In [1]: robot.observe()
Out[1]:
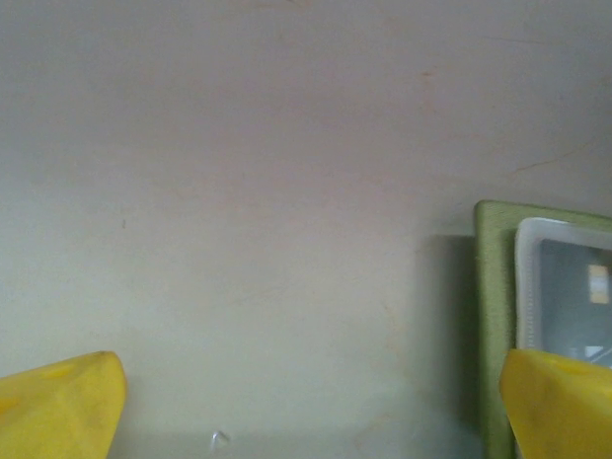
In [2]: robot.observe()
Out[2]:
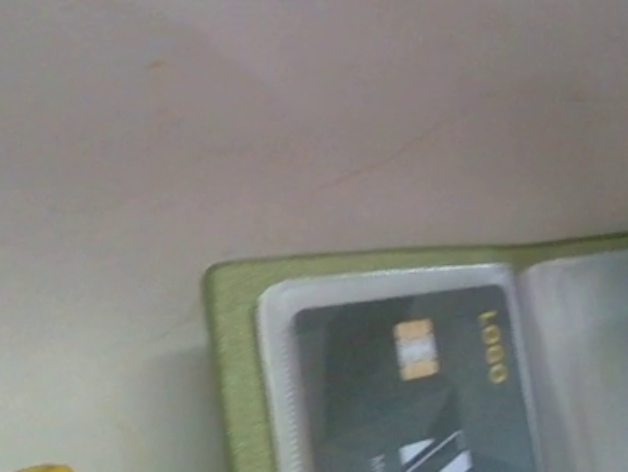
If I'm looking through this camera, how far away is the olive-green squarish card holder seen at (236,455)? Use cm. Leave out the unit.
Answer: 11.8
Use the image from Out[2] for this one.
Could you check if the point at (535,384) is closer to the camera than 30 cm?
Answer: Yes
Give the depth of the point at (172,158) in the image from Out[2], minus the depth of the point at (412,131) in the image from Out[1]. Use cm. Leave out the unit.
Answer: 2.8
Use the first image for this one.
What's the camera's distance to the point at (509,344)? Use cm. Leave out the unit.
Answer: 10.7
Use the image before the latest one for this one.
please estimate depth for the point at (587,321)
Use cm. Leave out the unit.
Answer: 11.3
